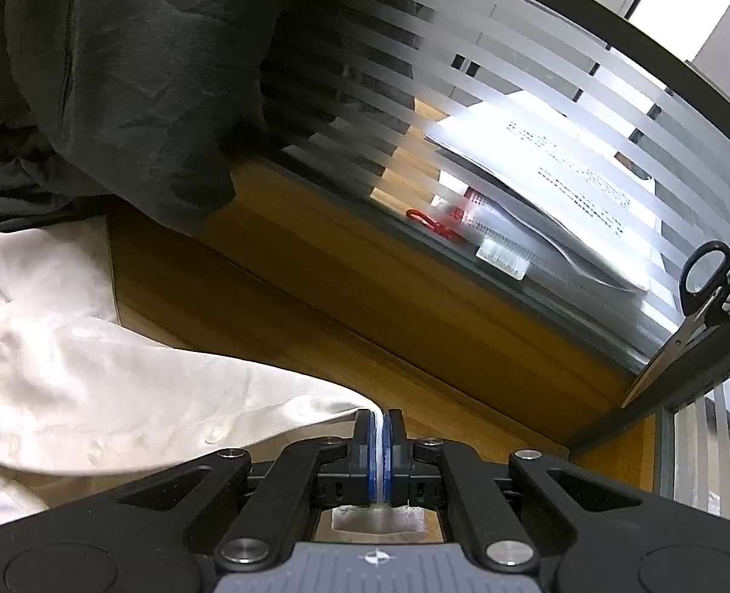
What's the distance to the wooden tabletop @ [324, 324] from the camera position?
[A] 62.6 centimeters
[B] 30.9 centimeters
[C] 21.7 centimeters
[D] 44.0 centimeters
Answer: D
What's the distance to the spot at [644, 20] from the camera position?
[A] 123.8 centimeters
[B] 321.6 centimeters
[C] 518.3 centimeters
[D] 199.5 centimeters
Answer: A
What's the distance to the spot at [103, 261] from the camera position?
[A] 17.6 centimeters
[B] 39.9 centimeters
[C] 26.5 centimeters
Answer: B
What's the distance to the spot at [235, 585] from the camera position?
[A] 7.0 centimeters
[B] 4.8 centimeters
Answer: B
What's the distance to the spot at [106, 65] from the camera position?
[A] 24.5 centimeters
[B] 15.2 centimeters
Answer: A
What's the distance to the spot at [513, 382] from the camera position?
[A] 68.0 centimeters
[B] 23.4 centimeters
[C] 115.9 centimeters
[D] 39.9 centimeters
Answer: D
